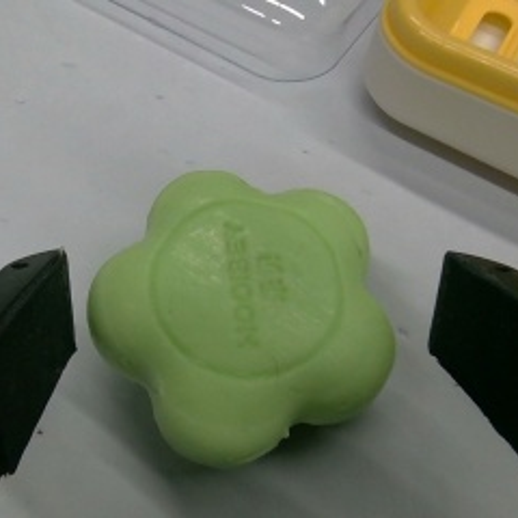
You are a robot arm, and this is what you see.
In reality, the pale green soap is 2.3 inches wide.
